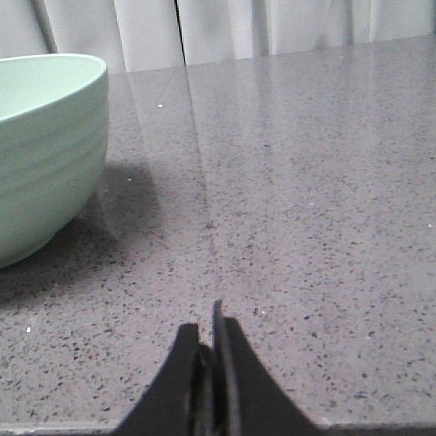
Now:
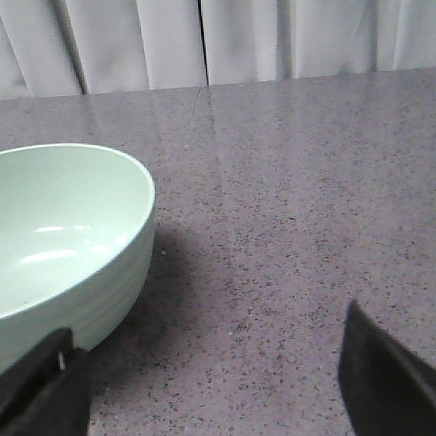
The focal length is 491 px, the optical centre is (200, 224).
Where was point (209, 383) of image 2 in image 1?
[170, 272]
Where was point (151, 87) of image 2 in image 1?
[127, 70]
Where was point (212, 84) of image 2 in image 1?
[189, 64]
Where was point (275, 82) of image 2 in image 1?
[252, 58]
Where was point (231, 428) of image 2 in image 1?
[193, 305]
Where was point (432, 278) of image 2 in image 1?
[416, 175]
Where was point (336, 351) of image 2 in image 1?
[312, 236]
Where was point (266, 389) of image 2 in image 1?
[234, 271]
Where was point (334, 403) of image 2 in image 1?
[309, 276]
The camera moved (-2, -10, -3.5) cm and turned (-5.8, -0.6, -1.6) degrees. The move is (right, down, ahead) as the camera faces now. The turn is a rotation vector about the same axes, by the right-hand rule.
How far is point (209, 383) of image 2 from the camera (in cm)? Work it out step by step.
Match in image 1: (170, 272)
Lens distortion: small
With the camera's turn undone = (170, 272) rotated by (5.8, 0.6, 1.6) degrees = (175, 221)
Disparity in y = 221 - 383 = -162 px
Pixels from centre = 221 - 224 = -3 px
Depth = (focal length · move down - pixels from centre · move ahead) / disparity = (491 · (-10) - (-3) · (-3.5)) / (-162) = (-4910 - 10.5) / (-162) = -4920.5 / (-162) = 30.4 cm
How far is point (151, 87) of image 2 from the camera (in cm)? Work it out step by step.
Match in image 1: (127, 70)
Lens distortion: small
With the camera's turn undone = (127, 70) rotated by (5.8, 0.6, 1.6) degrees = (135, 12)
Disparity in y = 12 - 87 = -75 px
Pixels from centre = 12 - 224 = -212 px
Depth = (focal length · move down - pixels from centre · move ahead) / disparity = (491 · (-10) - (-212) · (-3.5)) / (-75) = (-4910 - 742) / (-75) = -5652 / (-75) = 75.4 cm
